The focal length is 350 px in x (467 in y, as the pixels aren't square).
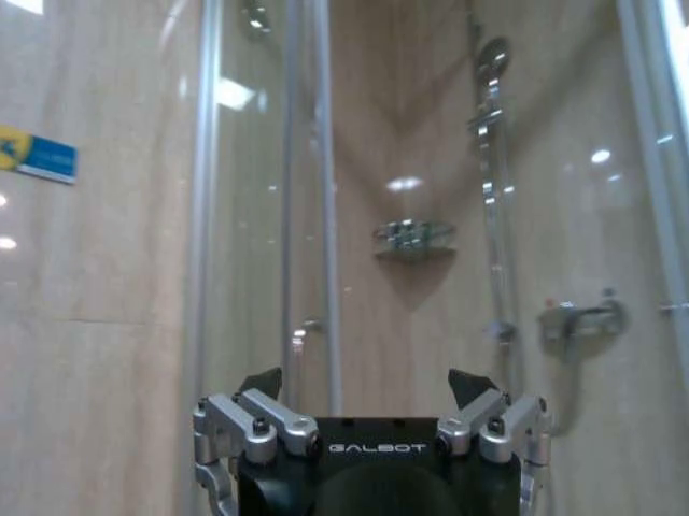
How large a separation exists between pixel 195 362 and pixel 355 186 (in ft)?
2.262

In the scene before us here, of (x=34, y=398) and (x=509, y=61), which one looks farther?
(x=509, y=61)

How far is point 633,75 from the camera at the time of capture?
891 millimetres

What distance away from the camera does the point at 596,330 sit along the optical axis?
0.948 meters

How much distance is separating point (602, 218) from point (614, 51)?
34.5cm

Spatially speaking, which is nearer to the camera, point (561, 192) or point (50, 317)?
point (50, 317)

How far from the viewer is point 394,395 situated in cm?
122.9

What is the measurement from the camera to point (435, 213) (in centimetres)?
130.3

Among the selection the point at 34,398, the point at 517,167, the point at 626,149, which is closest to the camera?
the point at 34,398

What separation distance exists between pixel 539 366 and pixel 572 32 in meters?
0.749

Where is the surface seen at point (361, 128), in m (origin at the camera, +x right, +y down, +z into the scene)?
(0.047, -0.383, 1.327)

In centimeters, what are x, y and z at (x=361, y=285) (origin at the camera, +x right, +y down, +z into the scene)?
(4.3, 5.8, 121.0)

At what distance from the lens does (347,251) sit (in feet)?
3.892

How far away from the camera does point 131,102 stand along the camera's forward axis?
2.701ft

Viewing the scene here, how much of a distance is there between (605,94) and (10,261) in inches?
57.36

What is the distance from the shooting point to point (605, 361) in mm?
923

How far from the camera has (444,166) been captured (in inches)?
51.02

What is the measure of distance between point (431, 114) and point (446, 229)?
0.361 m

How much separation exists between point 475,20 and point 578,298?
2.622 ft

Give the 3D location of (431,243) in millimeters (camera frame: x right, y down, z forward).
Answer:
(286, -51, 1216)

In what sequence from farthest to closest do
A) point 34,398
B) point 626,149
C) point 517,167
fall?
point 517,167
point 626,149
point 34,398

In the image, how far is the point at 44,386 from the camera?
2.278 feet

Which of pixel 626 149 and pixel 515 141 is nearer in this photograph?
pixel 626 149
